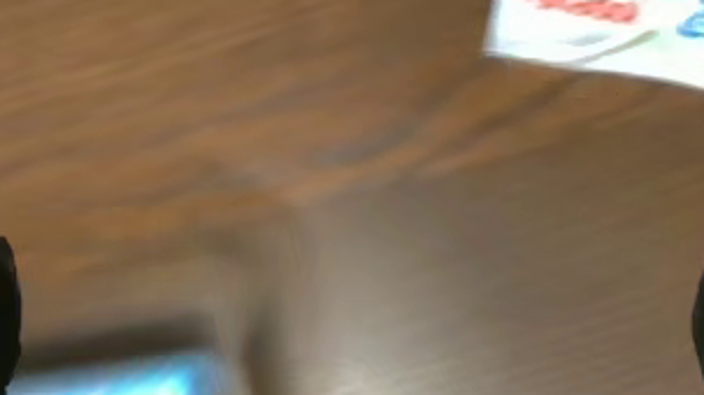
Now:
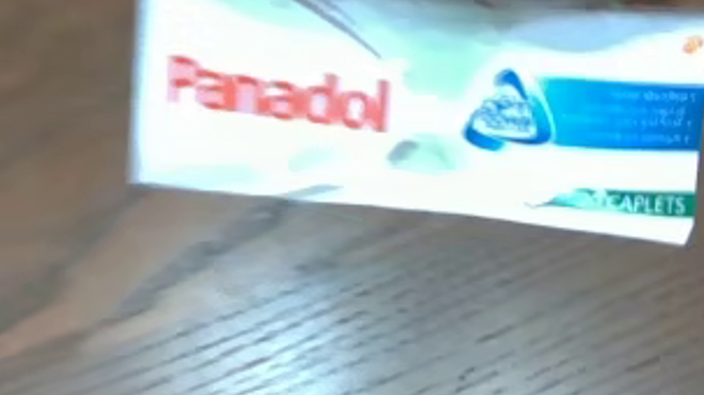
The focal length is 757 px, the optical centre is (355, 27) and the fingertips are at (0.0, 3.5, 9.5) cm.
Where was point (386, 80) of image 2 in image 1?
out of view
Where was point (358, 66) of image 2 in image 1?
out of view
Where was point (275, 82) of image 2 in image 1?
out of view
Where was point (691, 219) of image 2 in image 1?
out of view
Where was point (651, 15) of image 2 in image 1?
out of view
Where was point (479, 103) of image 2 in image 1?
[689, 14]
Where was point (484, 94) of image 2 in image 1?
[692, 9]
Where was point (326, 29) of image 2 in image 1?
out of view
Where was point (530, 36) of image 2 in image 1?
out of view
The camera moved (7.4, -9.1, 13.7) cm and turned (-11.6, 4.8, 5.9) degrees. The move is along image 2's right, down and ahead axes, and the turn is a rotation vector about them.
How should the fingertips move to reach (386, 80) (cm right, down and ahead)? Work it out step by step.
Match in image 1: out of view, so can't triangulate
Depth by eye ~ 15.3 cm
Right of the camera = (x - centre x) * depth / focal length = (386 - 355) * 15.3 / 757 = 0.6 cm
Down from the camera = (y - centre y) * depth / focal length = (80 - 27) * 15.3 / 757 = 1.1 cm
Offset = (right, down, depth) - fingertips = (0.6, 1.1, 15.3) - (0.0, 3.5, 9.5) = (0.6, -2.4, 5.8) cm
Between the fingers? no
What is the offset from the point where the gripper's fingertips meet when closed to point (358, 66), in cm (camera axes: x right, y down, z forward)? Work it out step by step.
Match in image 1: out of view, so can't triangulate
Depth by eye ~ 15.3 cm
Right of the camera = (x - centre x) * depth / focal length = (358 - 355) * 15.3 / 757 = 0.1 cm
Down from the camera = (y - centre y) * depth / focal length = (66 - 27) * 15.3 / 757 = 0.8 cm
Offset = (right, down, depth) - fingertips = (0.1, 0.8, 15.3) - (0.0, 3.5, 9.5) = (0.1, -2.7, 5.8) cm
Between the fingers? no
